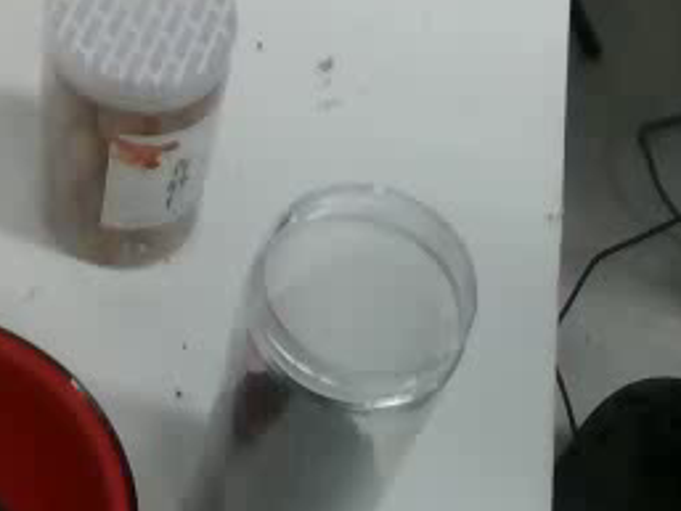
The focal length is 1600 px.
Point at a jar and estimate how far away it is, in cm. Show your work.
Position in the image: (139, 22)
Opposite edges: (42, 94), (217, 101)
Size in pixels = √((217 - 42)² + (101 - 94)²) = 175 px
Physical size ≈ 6.0 cm
Distance = focal length · physical size / size in pixels = 1600 · 6.0 / 175 = 54.9 cm
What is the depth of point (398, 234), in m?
0.45
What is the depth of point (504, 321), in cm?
64.9
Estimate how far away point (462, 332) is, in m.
0.44
